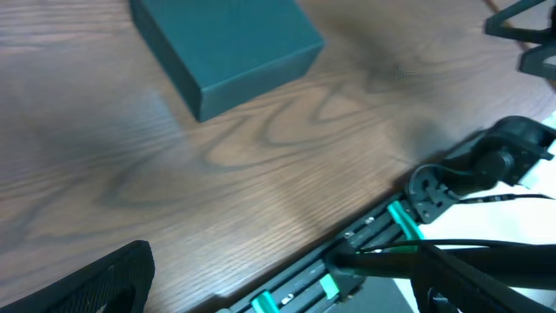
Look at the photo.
Give the depth of the surface at [306, 238] relative to the camera. I need it in inches.
15.1 inches

Which is at less depth: the surface at [428, 96] or the surface at [479, 286]?
the surface at [479, 286]

What's the depth to the surface at [314, 216] in inches?
15.7 inches

Tell me the distance from the viewpoint to the surface at [371, 242]. I need it in inches.
15.4 inches

How far from the camera would you say the surface at [447, 177] is in inches?
17.6 inches

What's the straight distance from the surface at [306, 238] over to the surface at [138, 258] in inches?
12.5 inches

